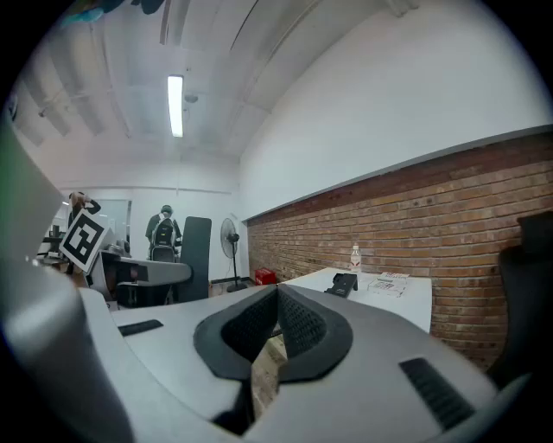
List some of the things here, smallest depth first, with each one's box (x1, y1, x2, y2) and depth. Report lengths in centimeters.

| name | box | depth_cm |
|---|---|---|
| clear plastic bottle | [350, 244, 361, 273] | 71.2 |
| red box | [255, 268, 276, 286] | 171.8 |
| standing electric fan | [220, 218, 247, 292] | 245.3 |

